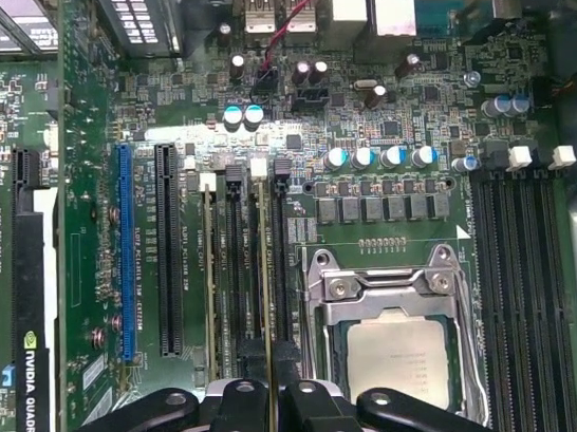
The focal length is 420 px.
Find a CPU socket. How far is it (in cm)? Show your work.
Pixel: (396, 345)
Edge pixels: (302, 339), (472, 333)
Apparent size = sqrt((472 - 302)**2 + (339 - 333)**2) = 170 px
Real size ~ 7.6 cm
Distance = focal length * real size / apparent size = 420 * 7.6 / 170 = 18.8 cm
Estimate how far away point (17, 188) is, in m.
0.176
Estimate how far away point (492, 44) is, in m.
0.202
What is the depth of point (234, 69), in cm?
18.5
